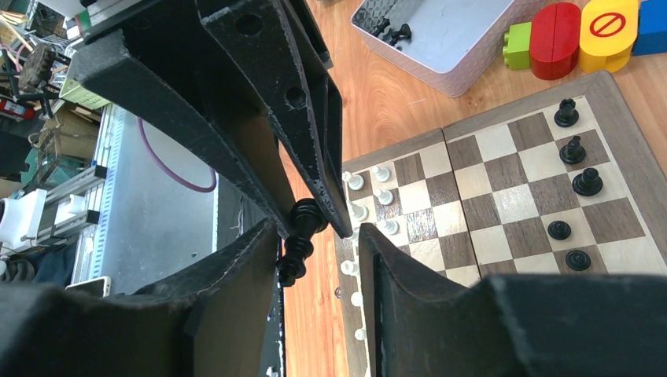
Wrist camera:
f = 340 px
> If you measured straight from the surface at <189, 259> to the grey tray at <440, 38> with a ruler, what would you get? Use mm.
486 mm
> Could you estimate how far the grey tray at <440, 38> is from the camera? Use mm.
408 mm
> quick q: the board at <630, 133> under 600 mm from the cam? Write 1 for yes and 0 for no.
1
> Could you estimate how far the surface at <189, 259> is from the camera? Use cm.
54.2 cm
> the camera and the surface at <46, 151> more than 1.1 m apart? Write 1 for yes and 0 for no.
1
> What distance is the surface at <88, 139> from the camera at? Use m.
2.640 m
